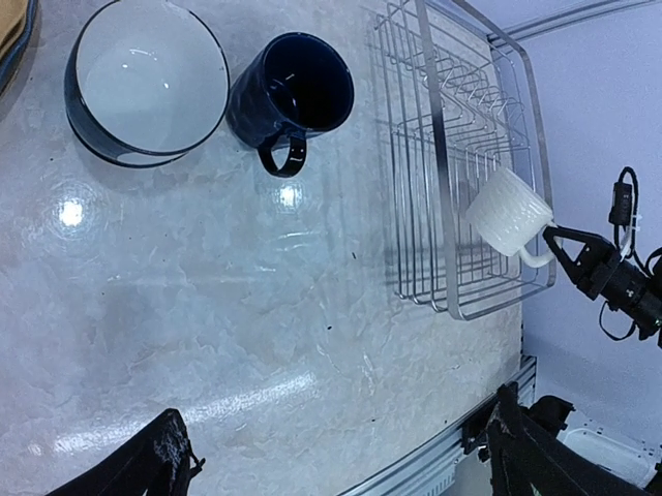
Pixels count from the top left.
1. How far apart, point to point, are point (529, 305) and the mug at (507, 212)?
0.450 m
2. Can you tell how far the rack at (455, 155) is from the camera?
0.530 m
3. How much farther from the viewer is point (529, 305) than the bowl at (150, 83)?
0.499 m
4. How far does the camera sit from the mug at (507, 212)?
0.397 m
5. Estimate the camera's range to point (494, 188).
0.409 m
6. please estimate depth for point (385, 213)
0.433 m
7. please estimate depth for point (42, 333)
0.215 m
